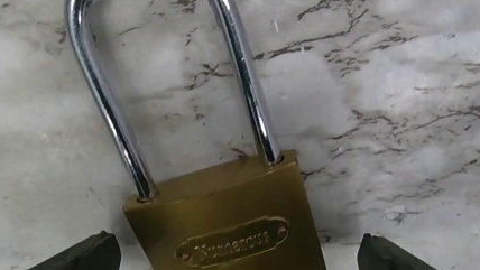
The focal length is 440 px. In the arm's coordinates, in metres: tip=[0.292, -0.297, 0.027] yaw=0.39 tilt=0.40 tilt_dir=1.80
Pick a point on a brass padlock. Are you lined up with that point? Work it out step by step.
Brass padlock: pixel (225, 232)
Going straight down, the gripper lands at: (238, 245)
Error right in the image ≈ -0.003 m
Error up in the image ≈ 0.010 m
Image right, in the arm's axes = (cos(yaw), sin(yaw)) = (cos(0.39), sin(0.39)) = (0.925, 0.380)
Image up, in the arm's axes = (-sin(yaw), cos(yaw)) = (-0.380, 0.925)
Move = error right * image right + error up * image up = -0.003 * (0.925, 0.380) + 0.010 * (-0.380, 0.925) = (-0.007, 0.008) m
New position = tip + move = (0.292, -0.297) + (-0.007, 0.008) = (0.285, -0.289) m
Length of the move = sqrt((-0.007)^2 + 0.008^2) = 0.011 m
Lined up (within 0.02 m)? 0.011 < 0.02, so yes
